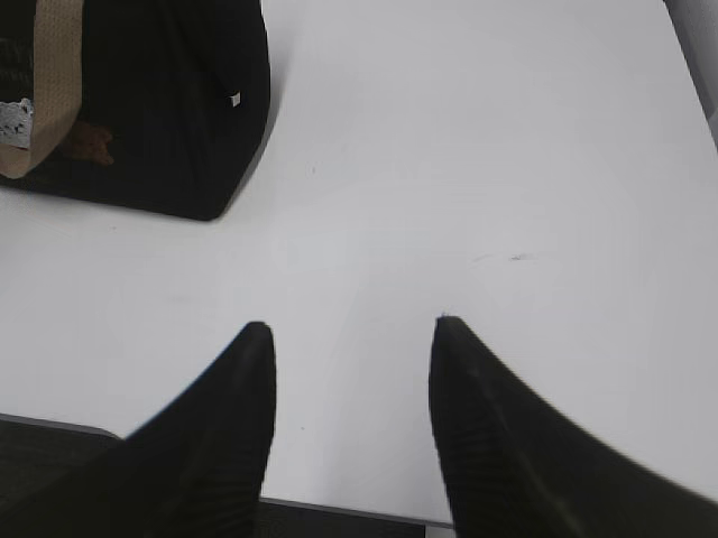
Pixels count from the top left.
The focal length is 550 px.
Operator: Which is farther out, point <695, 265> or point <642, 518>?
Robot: Point <695, 265>.
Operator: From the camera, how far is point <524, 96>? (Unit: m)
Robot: Around 0.494 metres.
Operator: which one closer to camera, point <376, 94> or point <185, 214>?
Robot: Point <185, 214>.
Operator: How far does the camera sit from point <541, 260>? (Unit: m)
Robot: Around 0.400 metres.
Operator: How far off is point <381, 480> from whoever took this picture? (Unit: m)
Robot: Around 0.312 metres.
